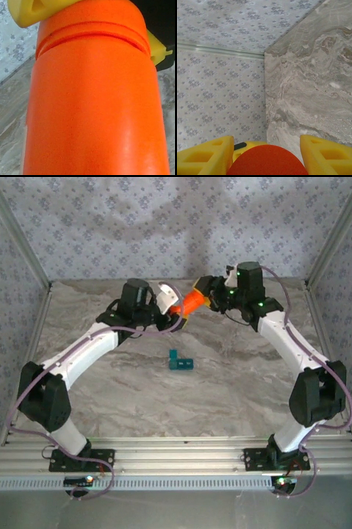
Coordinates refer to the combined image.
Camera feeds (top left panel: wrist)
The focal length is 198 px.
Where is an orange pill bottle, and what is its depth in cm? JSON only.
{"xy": [94, 126], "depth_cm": 5.5}
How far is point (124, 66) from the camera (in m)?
0.06
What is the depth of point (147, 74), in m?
0.07
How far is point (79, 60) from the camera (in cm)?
6.1
